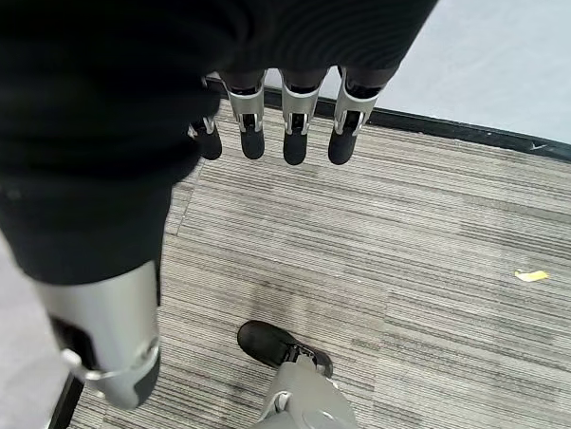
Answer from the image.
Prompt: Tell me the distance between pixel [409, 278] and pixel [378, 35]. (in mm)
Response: It's about 601 mm.

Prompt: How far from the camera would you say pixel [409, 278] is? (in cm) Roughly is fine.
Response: Estimated at 61 cm.

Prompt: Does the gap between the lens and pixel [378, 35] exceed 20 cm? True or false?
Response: False.

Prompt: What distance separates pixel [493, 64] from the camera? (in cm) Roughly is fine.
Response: It's 55 cm away.

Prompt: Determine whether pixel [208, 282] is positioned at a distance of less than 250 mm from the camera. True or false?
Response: False.

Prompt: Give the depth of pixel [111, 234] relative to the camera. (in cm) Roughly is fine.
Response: I'd say 6 cm.

